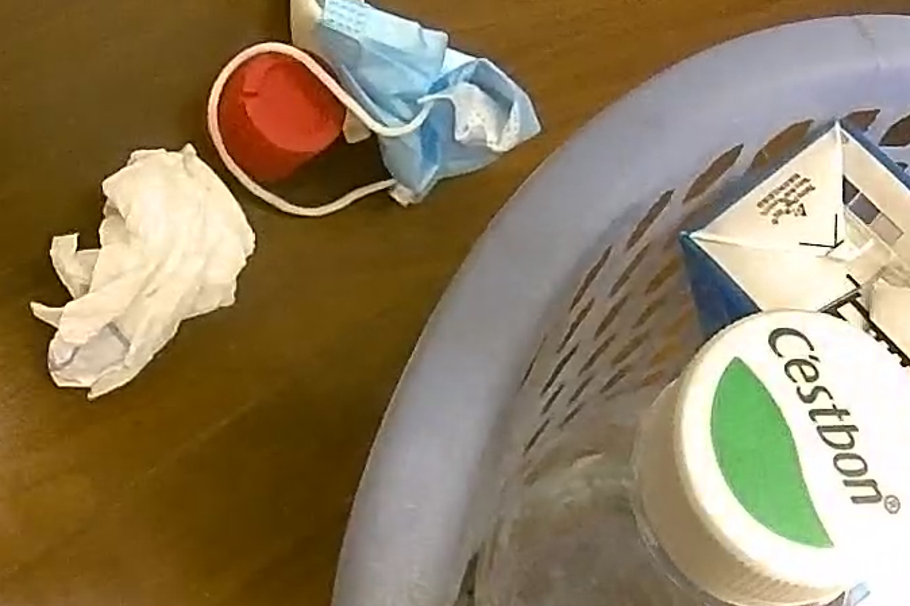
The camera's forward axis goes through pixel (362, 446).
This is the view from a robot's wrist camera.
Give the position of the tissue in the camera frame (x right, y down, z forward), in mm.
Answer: (-36, -47, 232)
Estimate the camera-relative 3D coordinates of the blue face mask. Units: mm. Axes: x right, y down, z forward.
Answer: (39, -93, 259)
